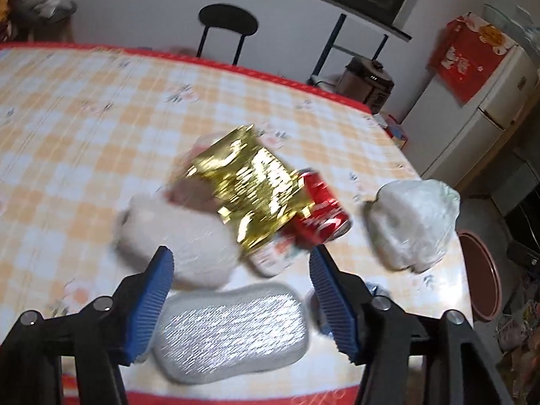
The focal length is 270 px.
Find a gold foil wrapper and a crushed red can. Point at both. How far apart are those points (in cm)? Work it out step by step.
Gold foil wrapper: at (260, 192), depth ≈ 29.1 cm
Crushed red can: at (329, 222), depth ≈ 30.8 cm
Offset across the image ≈ 9.1 cm
Depth offset = 30.8 - 29.1 = 1.7 cm
Distance = √(offset across the image² + depth offset²) = √(9.1² + 1.7²) = 9.3 cm
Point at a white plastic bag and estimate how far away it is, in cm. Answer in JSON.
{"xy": [412, 216], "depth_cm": 32.6}
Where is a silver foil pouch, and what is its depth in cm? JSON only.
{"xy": [209, 335], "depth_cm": 22.3}
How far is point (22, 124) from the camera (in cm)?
32.9
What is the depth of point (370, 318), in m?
0.07
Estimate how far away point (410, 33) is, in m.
1.29
